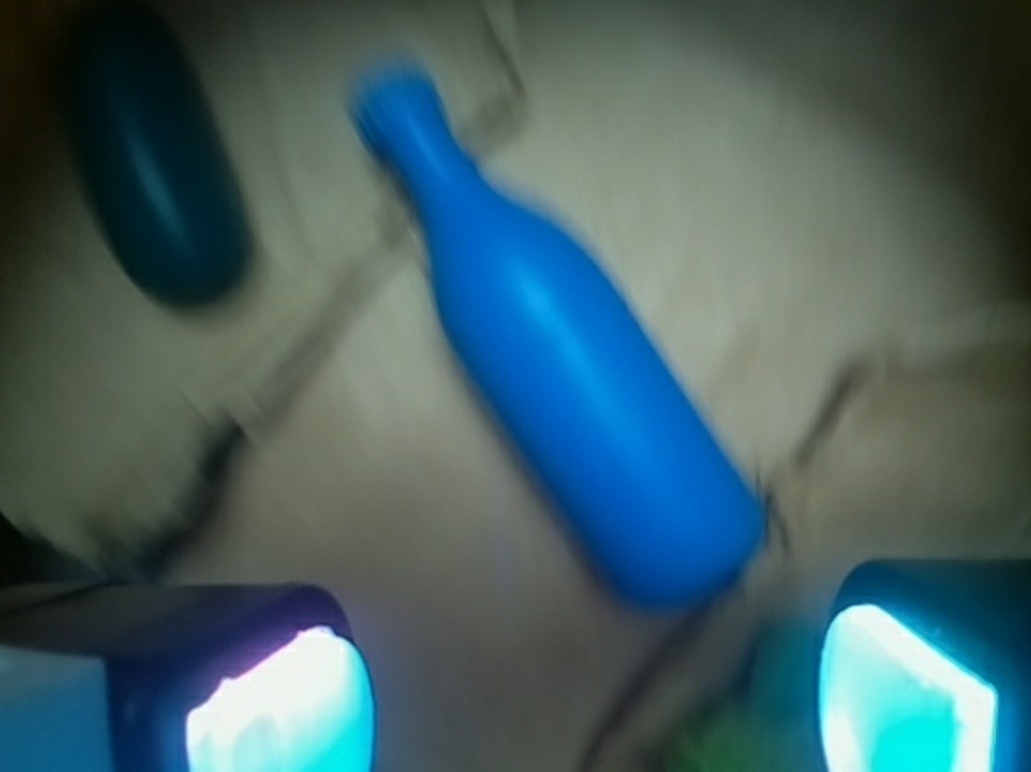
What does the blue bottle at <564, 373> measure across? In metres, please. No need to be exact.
I'd say 0.03 metres.
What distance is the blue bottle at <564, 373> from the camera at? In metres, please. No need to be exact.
I'd estimate 0.11 metres.
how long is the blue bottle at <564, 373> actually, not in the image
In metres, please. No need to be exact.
Around 0.11 metres, longest side.
